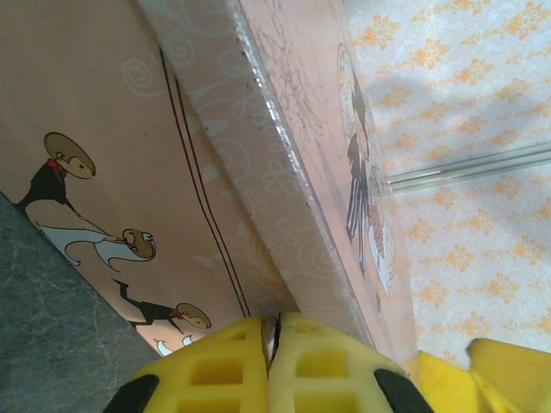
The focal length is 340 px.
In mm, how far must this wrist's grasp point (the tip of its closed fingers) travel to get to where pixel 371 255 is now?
54

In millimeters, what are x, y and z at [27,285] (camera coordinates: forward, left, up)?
(97, 70, -22)

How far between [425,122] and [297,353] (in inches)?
27.08

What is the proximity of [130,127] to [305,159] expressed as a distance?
3.8 centimetres

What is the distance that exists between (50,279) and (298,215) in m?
0.082

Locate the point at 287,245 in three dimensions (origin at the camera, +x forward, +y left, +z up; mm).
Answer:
(78, -4, -9)

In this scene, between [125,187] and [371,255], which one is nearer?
[125,187]

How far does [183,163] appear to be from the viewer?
0.243ft

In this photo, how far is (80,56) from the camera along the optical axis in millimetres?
66

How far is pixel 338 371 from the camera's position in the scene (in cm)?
7.0

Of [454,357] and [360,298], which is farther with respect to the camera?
[454,357]

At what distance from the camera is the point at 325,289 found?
0.273 ft

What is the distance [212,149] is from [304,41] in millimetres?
51

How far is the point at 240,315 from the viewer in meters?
0.102

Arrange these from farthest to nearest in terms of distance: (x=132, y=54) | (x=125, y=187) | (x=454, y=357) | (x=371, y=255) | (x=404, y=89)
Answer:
(x=454, y=357)
(x=404, y=89)
(x=371, y=255)
(x=125, y=187)
(x=132, y=54)

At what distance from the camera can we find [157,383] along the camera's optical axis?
60 mm

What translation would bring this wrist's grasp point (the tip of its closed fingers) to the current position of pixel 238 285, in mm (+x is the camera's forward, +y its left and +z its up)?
(0, 10, 13)

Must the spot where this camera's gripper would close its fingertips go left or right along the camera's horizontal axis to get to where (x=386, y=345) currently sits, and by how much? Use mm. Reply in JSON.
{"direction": "right", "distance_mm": 41}

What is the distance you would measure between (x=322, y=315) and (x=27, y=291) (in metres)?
0.084

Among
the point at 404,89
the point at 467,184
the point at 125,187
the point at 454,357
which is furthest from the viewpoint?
the point at 467,184

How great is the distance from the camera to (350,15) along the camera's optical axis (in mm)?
460

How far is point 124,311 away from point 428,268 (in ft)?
2.434

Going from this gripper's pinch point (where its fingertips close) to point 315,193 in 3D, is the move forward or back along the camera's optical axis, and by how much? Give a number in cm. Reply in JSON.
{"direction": "back", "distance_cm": 1.9}

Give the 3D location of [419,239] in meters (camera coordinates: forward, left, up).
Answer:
(0.772, -0.340, -0.074)

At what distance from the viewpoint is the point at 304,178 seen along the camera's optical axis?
69mm

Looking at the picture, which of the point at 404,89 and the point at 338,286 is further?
the point at 404,89

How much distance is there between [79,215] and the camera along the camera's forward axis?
94mm
